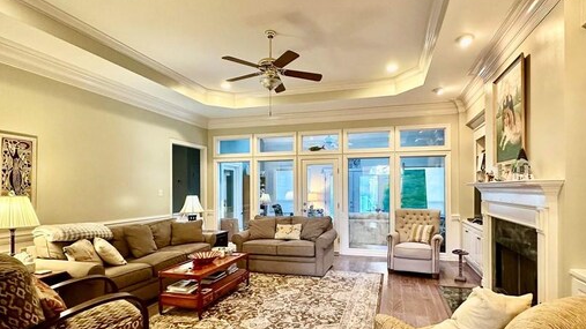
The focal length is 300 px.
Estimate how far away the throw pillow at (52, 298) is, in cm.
197.6
